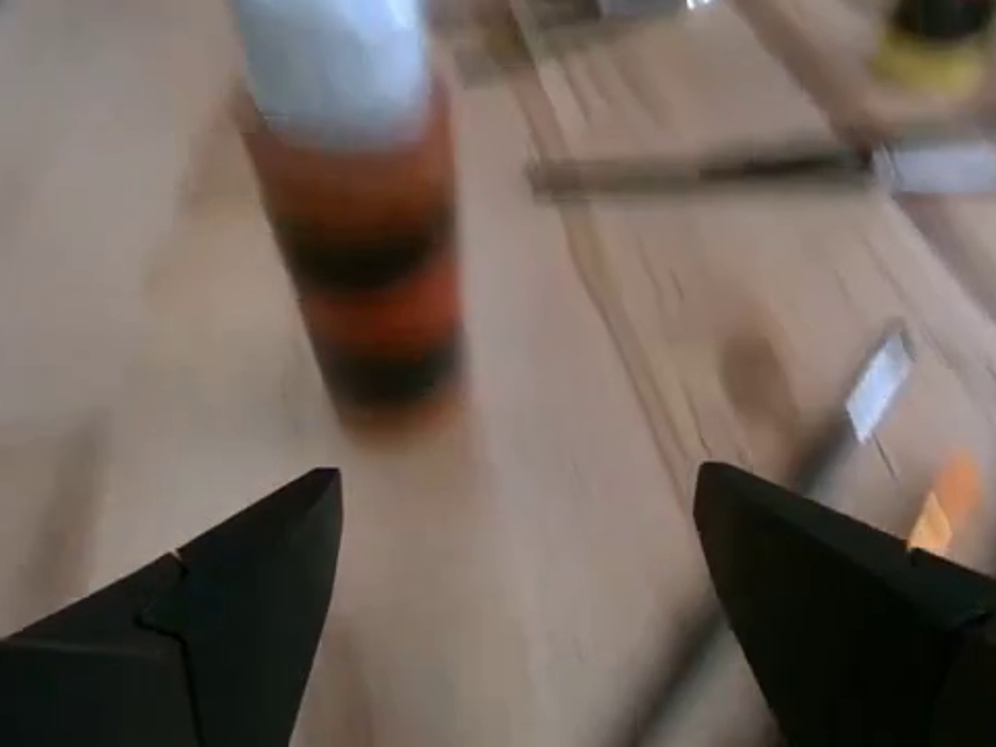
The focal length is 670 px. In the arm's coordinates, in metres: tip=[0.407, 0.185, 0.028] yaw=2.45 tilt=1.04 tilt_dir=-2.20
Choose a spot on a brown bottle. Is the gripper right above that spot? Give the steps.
Brown bottle: pixel (355, 208)
Where the gripper would land: (540, 578)
Error right in the picture ≈ -0.023 m
Error up in the picture ≈ 0.030 m
Picture right, in the arm's axes = (cos(yaw), sin(yaw)) = (cos(2.45), sin(2.45)) = (-0.770, 0.638)
Picture up, in the arm's axes = (-sin(yaw), cos(yaw)) = (-0.638, -0.770)
Move = error right × picture right + error up × picture up = -0.023 × (-0.770, 0.638) + 0.030 × (-0.638, -0.770) = (-0.001, -0.038) m
New position = tip + move = (0.407, 0.185) + (-0.001, -0.038) = (0.406, 0.147) m
Distance to move = √((-0.001)² + (-0.038)²) = 0.038 m
Lined up (within 0.02 m)? 0.038 ≥ 0.02, so no
